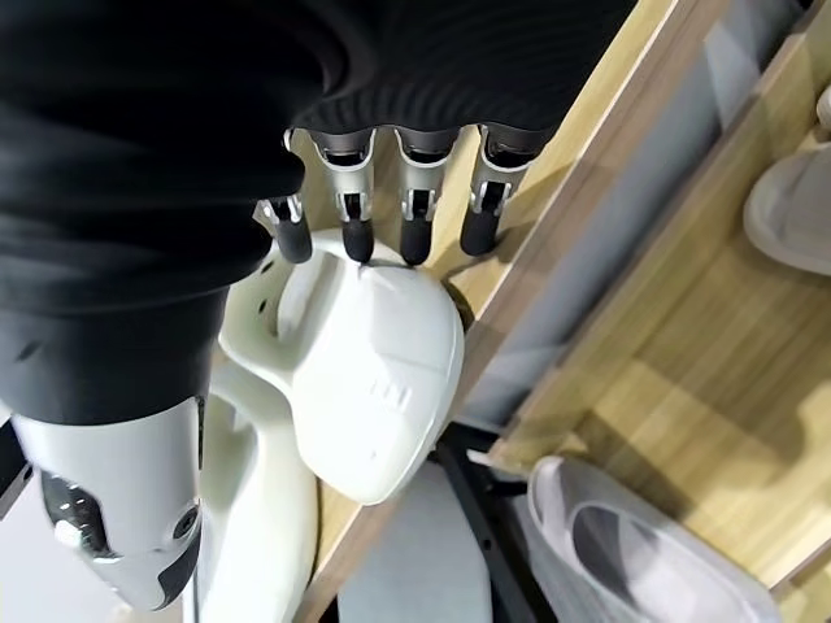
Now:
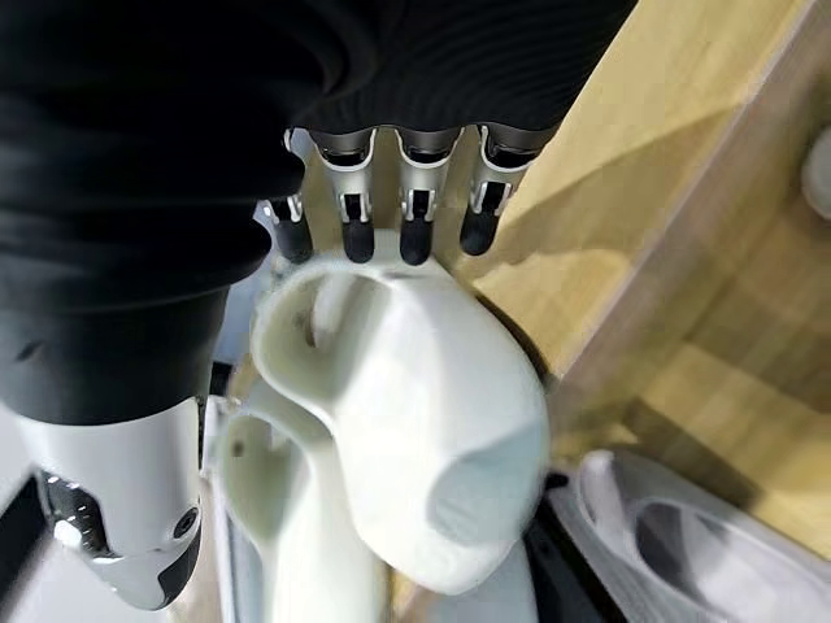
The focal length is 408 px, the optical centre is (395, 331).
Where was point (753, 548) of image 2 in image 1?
[679, 554]
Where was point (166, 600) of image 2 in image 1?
on the gripper
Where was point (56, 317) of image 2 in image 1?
on the gripper
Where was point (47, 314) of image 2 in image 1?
on the gripper
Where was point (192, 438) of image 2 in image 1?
on the gripper
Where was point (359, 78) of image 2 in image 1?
on the gripper
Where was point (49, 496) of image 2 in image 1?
on the gripper
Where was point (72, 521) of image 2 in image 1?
on the gripper
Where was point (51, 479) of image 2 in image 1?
on the gripper
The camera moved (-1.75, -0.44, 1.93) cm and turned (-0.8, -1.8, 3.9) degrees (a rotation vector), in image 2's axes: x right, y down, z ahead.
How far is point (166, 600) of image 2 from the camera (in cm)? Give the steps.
In image 1: it moves with the camera, so can't triangulate
Estimated depth ≈ 9.1 cm
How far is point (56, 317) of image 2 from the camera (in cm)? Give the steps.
In image 1: it moves with the camera, so can't triangulate
Estimated depth ≈ 5.3 cm
